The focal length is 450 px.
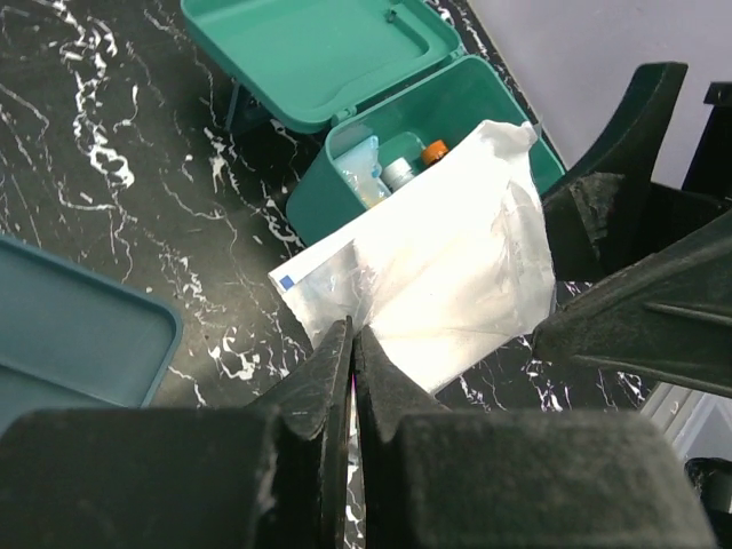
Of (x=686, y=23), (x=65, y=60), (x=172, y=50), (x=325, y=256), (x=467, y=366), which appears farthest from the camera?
(x=686, y=23)

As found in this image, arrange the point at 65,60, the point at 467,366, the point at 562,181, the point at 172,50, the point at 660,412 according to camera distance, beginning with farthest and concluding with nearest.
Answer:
the point at 660,412 → the point at 172,50 → the point at 65,60 → the point at 562,181 → the point at 467,366

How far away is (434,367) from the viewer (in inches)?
6.38

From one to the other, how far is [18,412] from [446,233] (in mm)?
322

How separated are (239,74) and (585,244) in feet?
0.874

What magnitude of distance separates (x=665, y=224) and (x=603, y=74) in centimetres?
50.5

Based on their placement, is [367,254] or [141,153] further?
[141,153]

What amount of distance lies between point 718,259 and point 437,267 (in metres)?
0.083

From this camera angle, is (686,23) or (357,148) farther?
(686,23)

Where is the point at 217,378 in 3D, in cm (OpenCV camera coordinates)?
(-11.4, 8.2, 36.6)

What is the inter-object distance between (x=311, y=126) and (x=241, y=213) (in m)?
0.119

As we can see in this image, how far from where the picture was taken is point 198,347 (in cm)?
36.6

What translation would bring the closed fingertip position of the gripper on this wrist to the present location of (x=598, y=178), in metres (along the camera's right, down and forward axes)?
(0.109, -0.063, 0.049)

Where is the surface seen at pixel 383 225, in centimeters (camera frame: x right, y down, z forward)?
(0.8, -1.5, 13.4)

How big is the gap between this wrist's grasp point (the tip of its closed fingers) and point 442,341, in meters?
0.034

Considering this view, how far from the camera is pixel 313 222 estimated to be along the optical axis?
0.390m

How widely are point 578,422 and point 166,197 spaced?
403 mm

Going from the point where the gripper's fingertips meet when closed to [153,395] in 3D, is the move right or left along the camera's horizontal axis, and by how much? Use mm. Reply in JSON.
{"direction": "left", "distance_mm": 154}

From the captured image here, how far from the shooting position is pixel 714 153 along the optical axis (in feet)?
0.625

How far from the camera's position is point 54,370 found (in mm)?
317

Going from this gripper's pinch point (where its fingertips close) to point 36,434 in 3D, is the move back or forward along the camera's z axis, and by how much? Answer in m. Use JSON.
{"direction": "back", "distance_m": 0.116}

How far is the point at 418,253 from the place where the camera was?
0.140 metres

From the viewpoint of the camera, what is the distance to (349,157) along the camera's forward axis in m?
0.408

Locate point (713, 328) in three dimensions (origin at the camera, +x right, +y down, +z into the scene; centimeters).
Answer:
(11.3, 1.6, 14.1)

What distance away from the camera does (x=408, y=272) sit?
142 mm

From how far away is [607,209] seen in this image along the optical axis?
0.204m

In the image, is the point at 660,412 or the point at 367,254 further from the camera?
the point at 660,412
